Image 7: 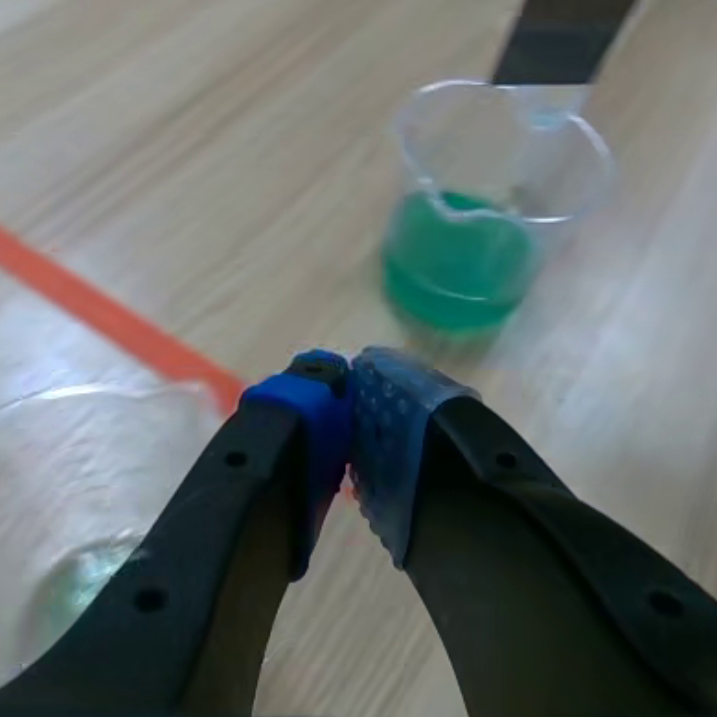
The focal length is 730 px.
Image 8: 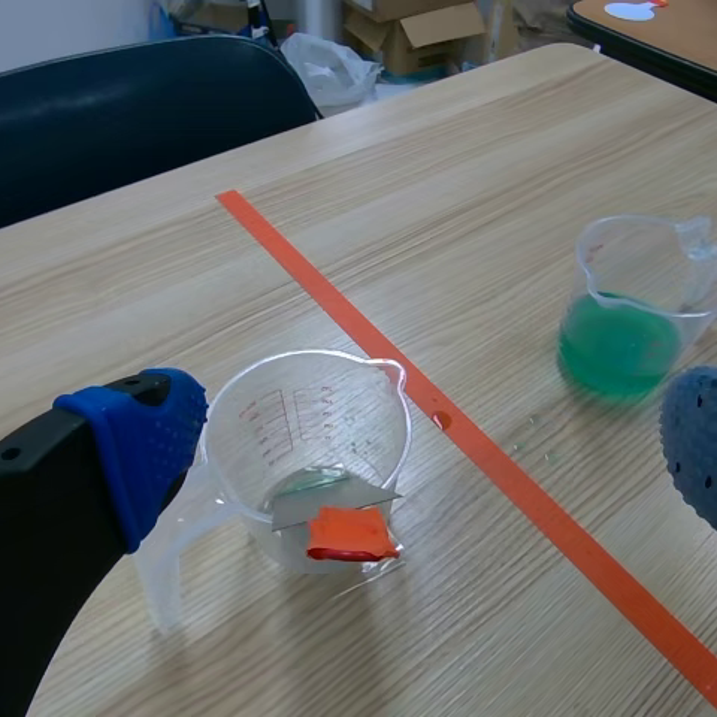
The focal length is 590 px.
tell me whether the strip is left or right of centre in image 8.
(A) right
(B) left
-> (A)
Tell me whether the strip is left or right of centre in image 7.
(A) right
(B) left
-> (B)
